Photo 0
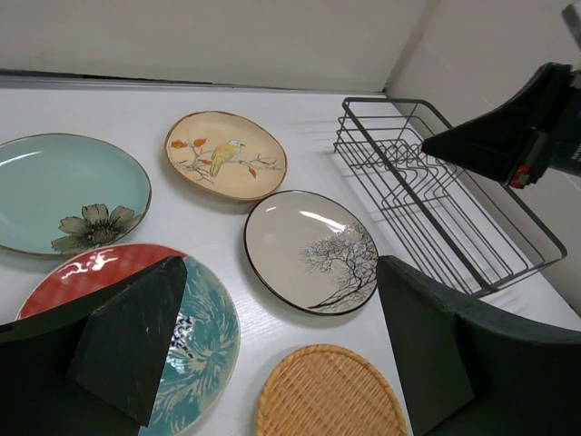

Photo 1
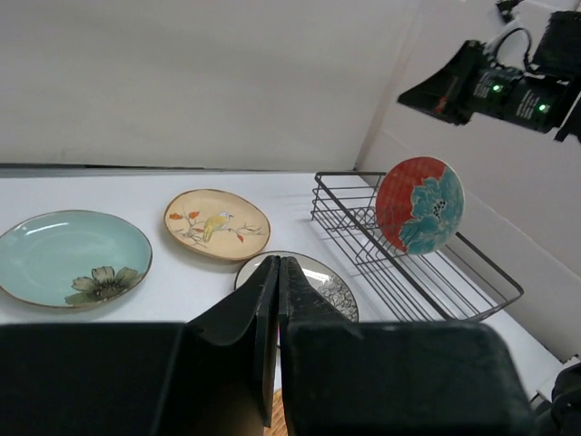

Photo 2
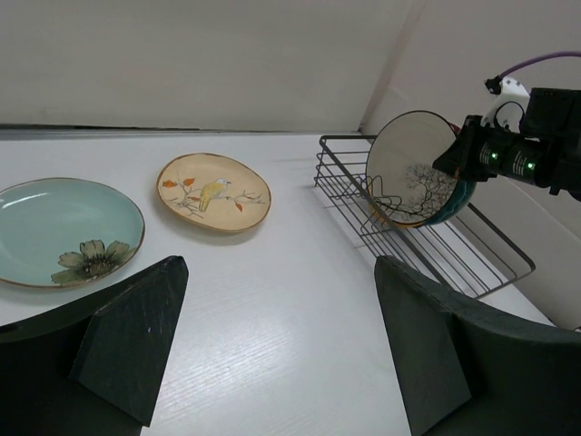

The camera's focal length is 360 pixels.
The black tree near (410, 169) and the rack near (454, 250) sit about 23.7 centimeters from each other.
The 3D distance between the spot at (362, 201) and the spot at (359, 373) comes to 40.3 centimeters.
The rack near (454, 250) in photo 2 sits 78.3 centimeters from the camera.
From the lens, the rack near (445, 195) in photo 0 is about 77.2 centimeters away.
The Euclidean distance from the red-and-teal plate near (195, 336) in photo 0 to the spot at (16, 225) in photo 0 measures 23.7 centimeters.
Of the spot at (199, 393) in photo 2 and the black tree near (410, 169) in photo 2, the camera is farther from the black tree near (410, 169) in photo 2.
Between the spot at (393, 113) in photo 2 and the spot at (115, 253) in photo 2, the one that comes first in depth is the spot at (115, 253) in photo 2.
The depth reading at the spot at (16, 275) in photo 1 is 45.4 centimeters.
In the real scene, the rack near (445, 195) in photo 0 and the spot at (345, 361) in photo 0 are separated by 49.1 centimeters, point to point.
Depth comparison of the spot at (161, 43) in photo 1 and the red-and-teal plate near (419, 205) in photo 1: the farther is the red-and-teal plate near (419, 205) in photo 1.
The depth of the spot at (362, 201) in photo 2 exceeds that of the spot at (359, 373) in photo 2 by 30.5 centimeters.
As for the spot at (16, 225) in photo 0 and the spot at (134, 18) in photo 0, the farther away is the spot at (134, 18) in photo 0.
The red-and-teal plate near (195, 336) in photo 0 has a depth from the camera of 39.3 centimeters.
